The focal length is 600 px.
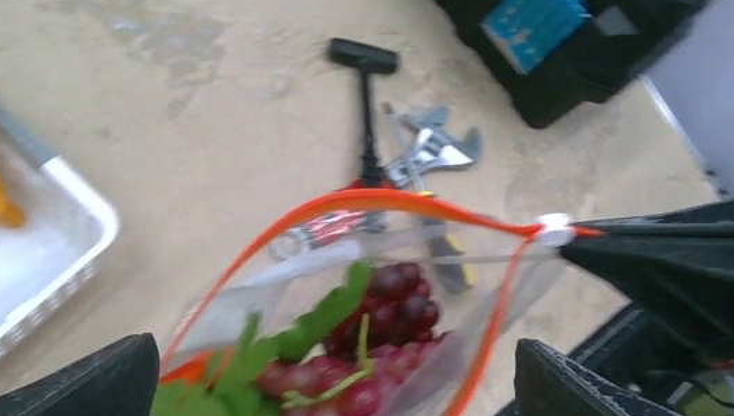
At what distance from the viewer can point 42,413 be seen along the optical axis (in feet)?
0.30

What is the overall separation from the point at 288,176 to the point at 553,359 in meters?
0.43

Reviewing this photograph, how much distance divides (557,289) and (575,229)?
355mm

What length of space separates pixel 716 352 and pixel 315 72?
0.43 m

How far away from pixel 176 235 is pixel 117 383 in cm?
37.0

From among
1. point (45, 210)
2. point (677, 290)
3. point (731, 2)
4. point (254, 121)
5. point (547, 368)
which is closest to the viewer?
point (547, 368)

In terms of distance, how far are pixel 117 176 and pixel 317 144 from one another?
178mm

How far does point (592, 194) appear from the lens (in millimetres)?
674

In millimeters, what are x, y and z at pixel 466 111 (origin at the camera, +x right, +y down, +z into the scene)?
(105, -101, 645)

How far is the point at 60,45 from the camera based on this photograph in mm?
500

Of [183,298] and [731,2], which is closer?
[183,298]

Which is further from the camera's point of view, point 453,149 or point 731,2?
point 731,2

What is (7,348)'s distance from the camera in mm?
387

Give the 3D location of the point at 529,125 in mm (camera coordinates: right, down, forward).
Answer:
(181, -91, 672)

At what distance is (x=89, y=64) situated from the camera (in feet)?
1.65

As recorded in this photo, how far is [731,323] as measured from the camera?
24.9 centimetres

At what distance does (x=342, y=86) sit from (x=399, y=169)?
4.03 inches

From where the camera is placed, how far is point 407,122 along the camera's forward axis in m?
0.60

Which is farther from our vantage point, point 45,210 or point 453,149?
point 453,149

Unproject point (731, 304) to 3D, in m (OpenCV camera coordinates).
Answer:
(0.153, 0.040, 0.247)

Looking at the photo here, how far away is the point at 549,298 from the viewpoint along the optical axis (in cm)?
59.3

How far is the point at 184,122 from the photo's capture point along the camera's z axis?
516 millimetres

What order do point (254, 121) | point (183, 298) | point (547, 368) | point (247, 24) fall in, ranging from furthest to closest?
point (247, 24) > point (254, 121) > point (183, 298) > point (547, 368)
